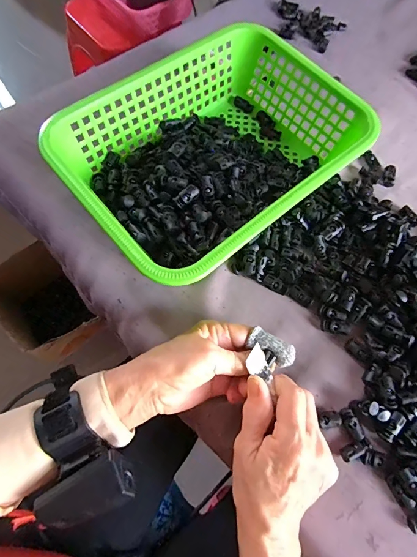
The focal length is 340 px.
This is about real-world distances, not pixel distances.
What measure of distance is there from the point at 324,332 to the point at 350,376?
0.153 feet

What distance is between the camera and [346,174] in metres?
0.423

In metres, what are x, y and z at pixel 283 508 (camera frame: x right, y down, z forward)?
(0.055, 0.168, 0.248)

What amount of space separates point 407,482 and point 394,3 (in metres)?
0.688

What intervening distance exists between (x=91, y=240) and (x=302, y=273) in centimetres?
22.7

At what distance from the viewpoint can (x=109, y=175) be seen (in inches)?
14.98

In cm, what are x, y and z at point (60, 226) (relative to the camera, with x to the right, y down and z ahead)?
(-16.3, -5.7, 37.5)

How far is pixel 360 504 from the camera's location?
295 mm

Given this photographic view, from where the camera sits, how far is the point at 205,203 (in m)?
0.334

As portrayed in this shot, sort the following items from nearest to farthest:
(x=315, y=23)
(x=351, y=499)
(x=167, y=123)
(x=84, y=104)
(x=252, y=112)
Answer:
1. (x=351, y=499)
2. (x=84, y=104)
3. (x=167, y=123)
4. (x=252, y=112)
5. (x=315, y=23)

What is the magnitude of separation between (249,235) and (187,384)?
133 millimetres

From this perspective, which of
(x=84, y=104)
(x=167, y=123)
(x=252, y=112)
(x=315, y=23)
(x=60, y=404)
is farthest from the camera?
(x=315, y=23)

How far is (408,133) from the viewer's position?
45.7 cm

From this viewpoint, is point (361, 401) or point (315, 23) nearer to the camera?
point (361, 401)

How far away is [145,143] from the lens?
41.0cm

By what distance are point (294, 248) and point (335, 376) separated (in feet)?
0.451

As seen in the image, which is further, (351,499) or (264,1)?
(264,1)

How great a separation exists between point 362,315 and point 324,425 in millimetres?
113

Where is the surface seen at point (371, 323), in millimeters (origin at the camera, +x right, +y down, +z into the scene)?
(159, 44, 332)

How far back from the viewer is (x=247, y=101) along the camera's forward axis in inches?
17.70

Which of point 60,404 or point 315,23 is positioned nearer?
point 60,404

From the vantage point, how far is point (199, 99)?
0.426 metres

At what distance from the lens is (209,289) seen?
0.357m
